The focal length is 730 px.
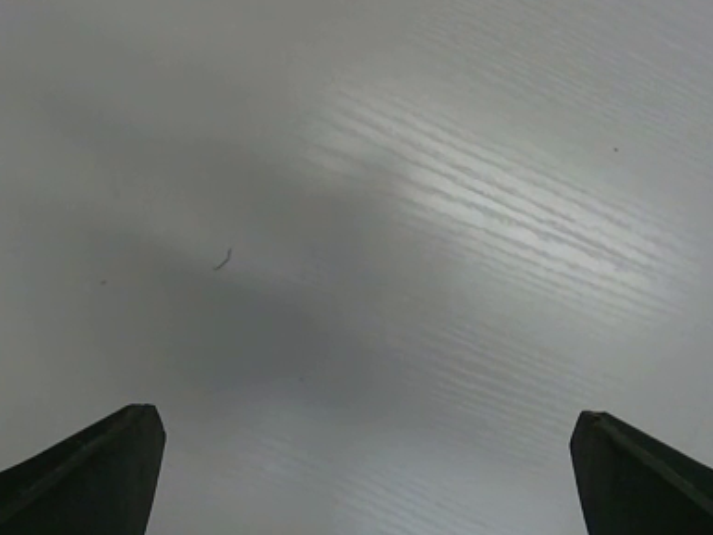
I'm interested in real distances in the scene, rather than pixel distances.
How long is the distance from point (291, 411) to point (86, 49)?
0.164 metres

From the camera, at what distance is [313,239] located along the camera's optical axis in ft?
0.968

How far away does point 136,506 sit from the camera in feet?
0.435

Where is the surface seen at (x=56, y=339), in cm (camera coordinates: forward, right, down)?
(30.2, -12.4, 3.0)

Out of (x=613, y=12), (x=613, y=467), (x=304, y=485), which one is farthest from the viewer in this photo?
(x=304, y=485)

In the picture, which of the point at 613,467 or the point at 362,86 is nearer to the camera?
the point at 613,467

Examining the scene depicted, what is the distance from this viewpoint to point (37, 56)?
0.290m

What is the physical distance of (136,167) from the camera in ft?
0.963

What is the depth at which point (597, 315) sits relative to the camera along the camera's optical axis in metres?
0.296

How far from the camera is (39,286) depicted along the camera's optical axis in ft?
0.983

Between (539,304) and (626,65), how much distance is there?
98mm

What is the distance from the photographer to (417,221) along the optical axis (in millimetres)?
293

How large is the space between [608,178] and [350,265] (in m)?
0.108

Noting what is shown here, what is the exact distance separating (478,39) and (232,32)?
9.4cm

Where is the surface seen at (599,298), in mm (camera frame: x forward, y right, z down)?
(295, 99, 13)

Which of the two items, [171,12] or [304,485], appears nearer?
[171,12]

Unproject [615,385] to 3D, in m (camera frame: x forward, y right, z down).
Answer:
(0.299, 0.108, 0.050)

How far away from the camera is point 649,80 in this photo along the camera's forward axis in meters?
0.285

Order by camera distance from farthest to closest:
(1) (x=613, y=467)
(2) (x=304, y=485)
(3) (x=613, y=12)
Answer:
1. (2) (x=304, y=485)
2. (3) (x=613, y=12)
3. (1) (x=613, y=467)

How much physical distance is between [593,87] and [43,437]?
0.267 meters

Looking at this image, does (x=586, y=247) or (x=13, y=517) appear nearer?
(x=13, y=517)

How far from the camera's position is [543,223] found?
292 millimetres

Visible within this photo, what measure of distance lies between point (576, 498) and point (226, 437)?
0.152 m
